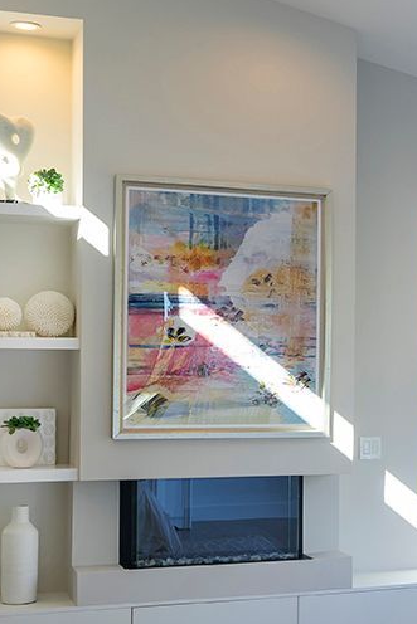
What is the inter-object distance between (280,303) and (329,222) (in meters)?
0.43

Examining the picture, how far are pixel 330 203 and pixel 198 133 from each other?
66 centimetres

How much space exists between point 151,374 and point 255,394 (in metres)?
0.46

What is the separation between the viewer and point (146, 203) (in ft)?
14.1

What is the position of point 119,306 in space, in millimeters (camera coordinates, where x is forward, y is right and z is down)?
(4244, -363, -23)

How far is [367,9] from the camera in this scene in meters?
4.35

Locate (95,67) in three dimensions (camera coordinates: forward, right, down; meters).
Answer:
(4.27, -0.46, -1.00)

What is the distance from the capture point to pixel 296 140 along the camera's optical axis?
452cm

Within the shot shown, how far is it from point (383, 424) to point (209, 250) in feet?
4.31

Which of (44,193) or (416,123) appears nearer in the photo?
(44,193)

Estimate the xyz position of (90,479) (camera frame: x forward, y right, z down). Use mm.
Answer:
(4218, -476, 676)

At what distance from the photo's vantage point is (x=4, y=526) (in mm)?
4446

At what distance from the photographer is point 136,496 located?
434cm

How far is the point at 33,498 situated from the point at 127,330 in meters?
0.86

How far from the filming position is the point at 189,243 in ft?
14.2

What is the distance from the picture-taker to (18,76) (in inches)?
178

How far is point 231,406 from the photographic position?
4.37 meters

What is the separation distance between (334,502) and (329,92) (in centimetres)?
183

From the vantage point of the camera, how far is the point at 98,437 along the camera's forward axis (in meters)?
4.22
